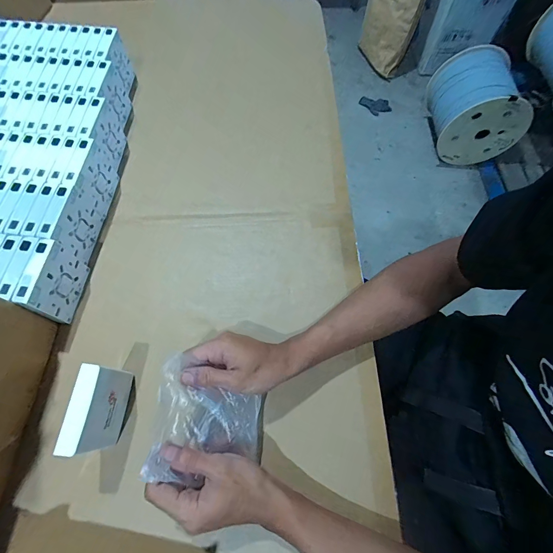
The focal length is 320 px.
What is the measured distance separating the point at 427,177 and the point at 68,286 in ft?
4.916

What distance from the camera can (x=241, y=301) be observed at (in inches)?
18.30

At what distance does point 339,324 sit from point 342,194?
246 mm

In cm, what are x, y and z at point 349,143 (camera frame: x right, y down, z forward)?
(35.5, -64.9, 153.9)

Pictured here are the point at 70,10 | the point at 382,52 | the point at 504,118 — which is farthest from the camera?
the point at 382,52

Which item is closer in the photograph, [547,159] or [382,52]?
[547,159]

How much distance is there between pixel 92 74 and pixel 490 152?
155.7cm

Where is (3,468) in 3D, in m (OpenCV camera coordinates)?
(-0.300, 0.212, 0.349)

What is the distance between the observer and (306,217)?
20.08 inches

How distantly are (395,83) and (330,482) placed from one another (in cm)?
191.6

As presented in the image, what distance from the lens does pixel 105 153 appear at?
50.8 centimetres

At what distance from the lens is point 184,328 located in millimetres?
447

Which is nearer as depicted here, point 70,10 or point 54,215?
point 54,215

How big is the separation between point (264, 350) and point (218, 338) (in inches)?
2.09

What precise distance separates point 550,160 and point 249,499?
1.751 meters

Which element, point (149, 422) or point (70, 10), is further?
point (70, 10)

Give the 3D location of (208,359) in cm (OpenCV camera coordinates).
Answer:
(-7.4, 9.2, 34.8)

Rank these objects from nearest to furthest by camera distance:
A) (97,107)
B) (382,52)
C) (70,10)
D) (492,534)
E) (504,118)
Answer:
(492,534)
(97,107)
(70,10)
(504,118)
(382,52)

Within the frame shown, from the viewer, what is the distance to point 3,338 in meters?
0.344

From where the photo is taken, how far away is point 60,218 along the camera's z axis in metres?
0.421

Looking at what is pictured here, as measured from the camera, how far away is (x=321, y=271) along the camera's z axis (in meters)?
0.483

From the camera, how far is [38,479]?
0.367 m

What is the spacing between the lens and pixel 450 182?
4.723 ft
